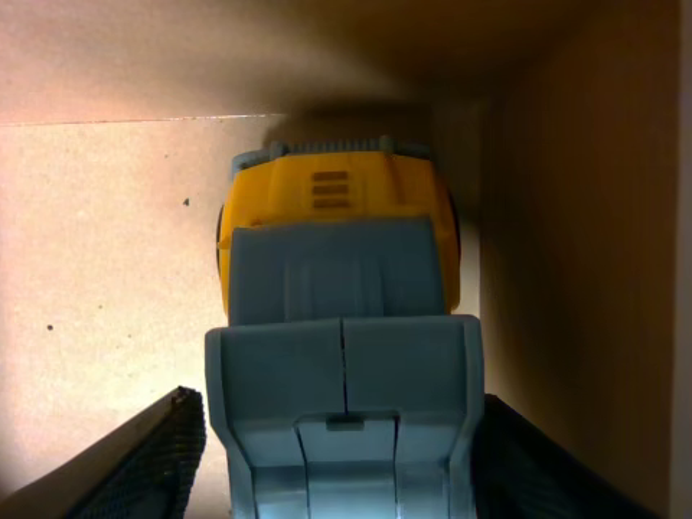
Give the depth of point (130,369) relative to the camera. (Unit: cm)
15.5 centimeters
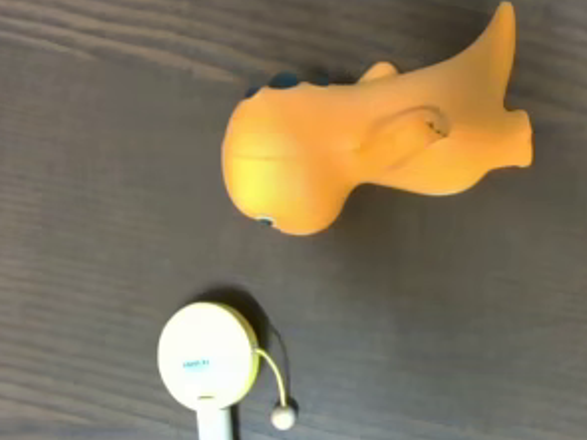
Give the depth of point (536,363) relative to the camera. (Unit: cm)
30.6 centimeters
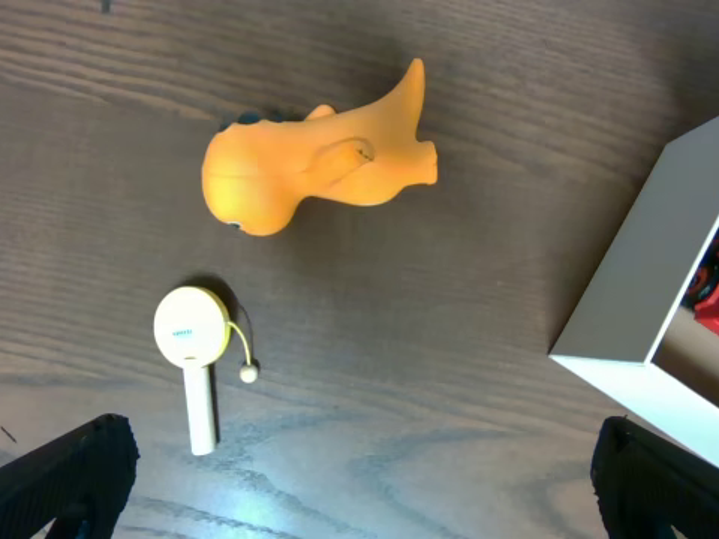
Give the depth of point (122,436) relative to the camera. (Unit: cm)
9.9 centimeters
